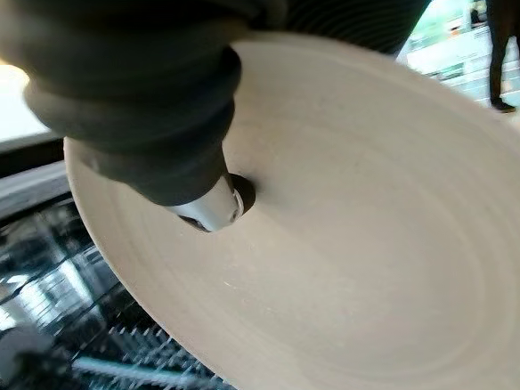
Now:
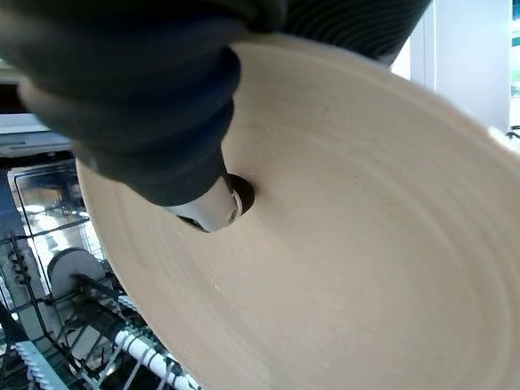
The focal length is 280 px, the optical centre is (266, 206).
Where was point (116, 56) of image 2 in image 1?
on the gripper
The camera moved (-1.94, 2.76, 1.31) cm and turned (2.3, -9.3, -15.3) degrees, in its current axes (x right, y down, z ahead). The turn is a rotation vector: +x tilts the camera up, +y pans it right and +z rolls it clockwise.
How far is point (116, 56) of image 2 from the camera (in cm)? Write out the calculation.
In image 1: it moves with the camera, so can't triangulate
Depth by eye ~ 4.2 cm
